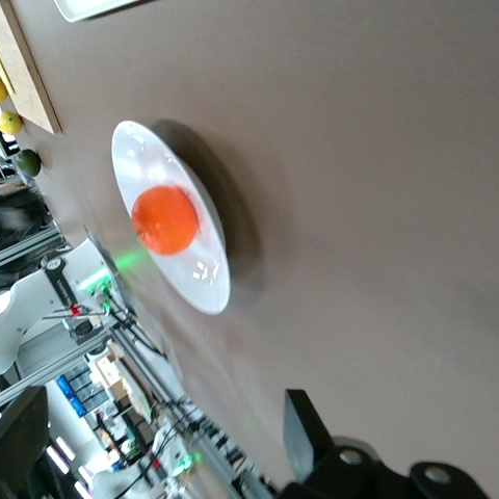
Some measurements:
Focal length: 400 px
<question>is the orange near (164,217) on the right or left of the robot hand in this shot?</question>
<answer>Left</answer>
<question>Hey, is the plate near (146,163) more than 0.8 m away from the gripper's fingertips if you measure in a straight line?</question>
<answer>Nope</answer>
